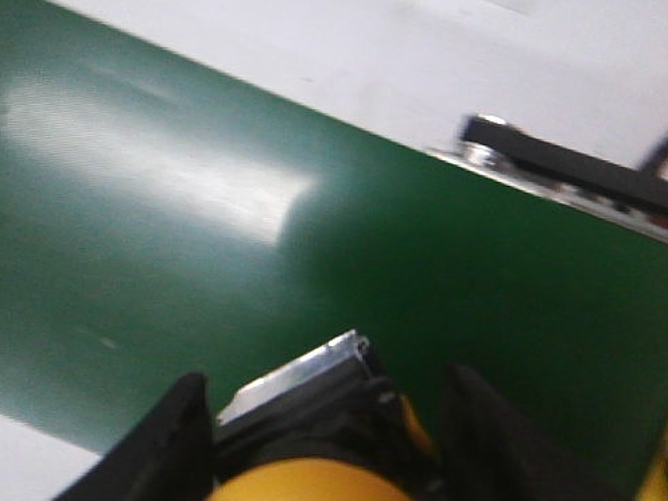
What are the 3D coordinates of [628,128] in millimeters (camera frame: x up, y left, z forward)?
(57, -137, 314)

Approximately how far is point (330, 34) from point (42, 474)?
25.0cm

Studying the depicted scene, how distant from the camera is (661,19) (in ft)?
1.032

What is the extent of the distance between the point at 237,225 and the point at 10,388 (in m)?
0.103

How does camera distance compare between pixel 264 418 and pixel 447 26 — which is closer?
pixel 264 418

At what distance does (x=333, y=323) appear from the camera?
0.805 ft

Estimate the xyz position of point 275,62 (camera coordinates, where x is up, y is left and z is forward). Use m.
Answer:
(0.089, 0.028, 0.314)

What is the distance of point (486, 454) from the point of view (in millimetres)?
96

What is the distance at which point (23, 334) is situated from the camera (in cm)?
24.4

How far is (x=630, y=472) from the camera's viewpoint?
0.815ft

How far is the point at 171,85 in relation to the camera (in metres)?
0.242

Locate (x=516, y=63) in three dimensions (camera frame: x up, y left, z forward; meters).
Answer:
(0.088, -0.086, 0.315)

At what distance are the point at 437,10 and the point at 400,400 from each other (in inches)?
9.99

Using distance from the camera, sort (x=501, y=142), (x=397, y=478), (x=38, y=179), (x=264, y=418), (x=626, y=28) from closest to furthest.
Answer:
(x=397, y=478)
(x=264, y=418)
(x=38, y=179)
(x=501, y=142)
(x=626, y=28)

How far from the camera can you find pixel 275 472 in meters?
0.080

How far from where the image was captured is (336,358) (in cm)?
11.7

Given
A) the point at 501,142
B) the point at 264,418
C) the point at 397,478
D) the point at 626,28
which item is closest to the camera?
the point at 397,478

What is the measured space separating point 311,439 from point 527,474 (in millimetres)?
28

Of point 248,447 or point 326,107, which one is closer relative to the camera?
point 248,447

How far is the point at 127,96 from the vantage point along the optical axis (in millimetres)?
242

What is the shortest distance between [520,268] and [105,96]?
0.540 ft

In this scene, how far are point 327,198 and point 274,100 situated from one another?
4.1cm

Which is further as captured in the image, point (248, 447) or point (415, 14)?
point (415, 14)
